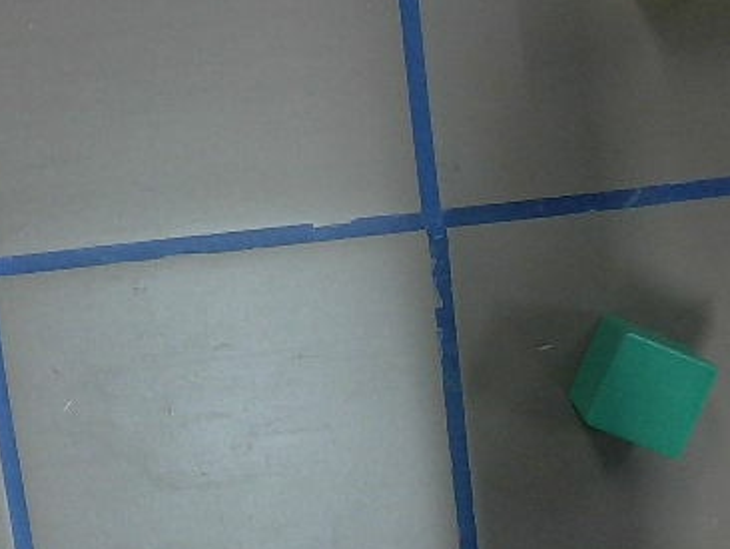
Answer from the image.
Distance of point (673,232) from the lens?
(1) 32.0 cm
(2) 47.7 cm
2
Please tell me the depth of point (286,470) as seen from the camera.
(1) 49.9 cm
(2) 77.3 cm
1
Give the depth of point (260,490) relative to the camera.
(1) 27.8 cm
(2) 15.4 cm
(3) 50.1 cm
3
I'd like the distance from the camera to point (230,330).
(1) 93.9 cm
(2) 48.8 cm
2
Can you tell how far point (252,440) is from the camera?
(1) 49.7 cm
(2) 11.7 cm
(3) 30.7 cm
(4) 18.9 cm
1
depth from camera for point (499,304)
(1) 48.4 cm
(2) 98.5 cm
1
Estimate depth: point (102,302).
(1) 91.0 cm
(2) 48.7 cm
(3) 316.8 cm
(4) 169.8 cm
2
